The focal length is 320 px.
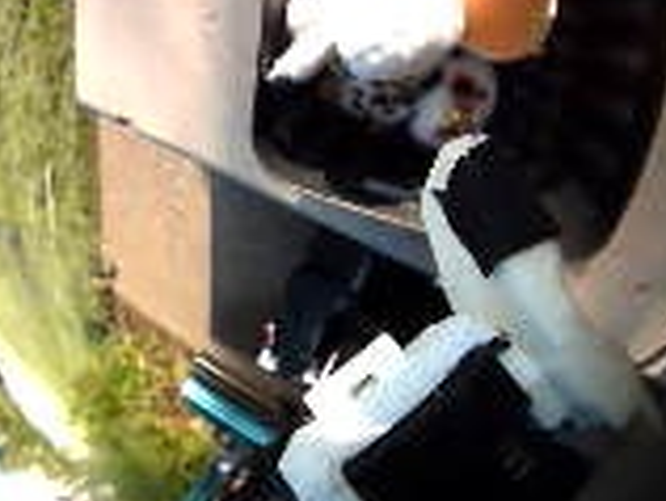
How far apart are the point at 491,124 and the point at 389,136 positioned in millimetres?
106

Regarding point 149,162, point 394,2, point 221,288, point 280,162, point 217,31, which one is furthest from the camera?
point 221,288

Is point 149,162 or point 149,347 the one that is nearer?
point 149,162

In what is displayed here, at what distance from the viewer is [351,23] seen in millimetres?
165

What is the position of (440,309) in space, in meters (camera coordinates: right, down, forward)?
(0.211, 0.118, 0.652)

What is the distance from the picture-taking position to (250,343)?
1636 millimetres

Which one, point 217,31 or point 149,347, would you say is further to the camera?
point 149,347

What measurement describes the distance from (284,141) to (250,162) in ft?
0.52

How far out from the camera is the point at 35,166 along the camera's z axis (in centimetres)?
137.2

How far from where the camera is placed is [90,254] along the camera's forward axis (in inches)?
64.17

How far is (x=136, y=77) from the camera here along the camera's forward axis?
36.3 cm

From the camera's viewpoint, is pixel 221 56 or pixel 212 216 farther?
pixel 212 216

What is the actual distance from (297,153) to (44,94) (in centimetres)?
173.3

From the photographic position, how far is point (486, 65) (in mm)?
233

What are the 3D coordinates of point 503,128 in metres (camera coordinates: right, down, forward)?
(0.181, -0.111, 0.309)

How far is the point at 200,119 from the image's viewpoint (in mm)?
388

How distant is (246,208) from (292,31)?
3.204 feet

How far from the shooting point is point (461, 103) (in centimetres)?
24.3

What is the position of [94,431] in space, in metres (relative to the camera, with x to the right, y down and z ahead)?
(-1.264, 1.190, 1.478)

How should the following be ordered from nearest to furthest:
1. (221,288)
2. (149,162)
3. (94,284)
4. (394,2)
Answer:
(394,2), (149,162), (221,288), (94,284)

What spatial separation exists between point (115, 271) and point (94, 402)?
854mm

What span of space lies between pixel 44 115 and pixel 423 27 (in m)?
1.90

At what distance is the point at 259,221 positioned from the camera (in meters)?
1.16
